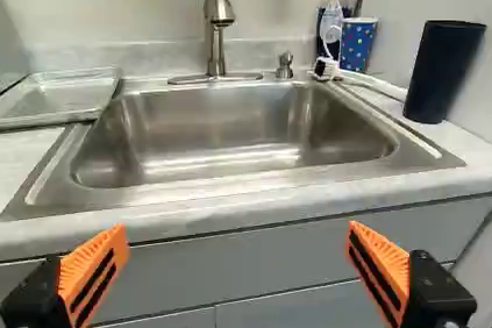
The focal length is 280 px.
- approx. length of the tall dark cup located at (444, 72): 17.3 cm.
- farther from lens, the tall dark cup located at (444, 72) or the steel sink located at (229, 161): The steel sink.
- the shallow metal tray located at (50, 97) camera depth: 67.5 cm.
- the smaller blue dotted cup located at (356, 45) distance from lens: 71.1 cm.
